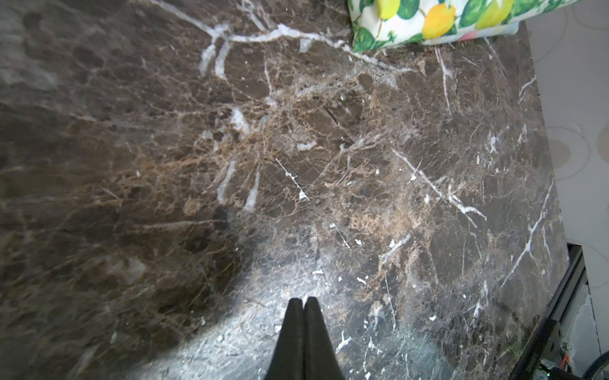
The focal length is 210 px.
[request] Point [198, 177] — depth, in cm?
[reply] The camera is 11.6 cm from point [198, 177].
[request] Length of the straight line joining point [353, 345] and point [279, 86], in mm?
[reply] It comes to 179 mm.
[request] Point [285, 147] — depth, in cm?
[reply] I'd estimate 14.1 cm.
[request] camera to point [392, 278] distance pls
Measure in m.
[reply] The camera is 0.179 m from point [392, 278].
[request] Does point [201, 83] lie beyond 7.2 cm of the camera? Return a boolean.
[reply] True
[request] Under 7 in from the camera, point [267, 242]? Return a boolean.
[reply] True
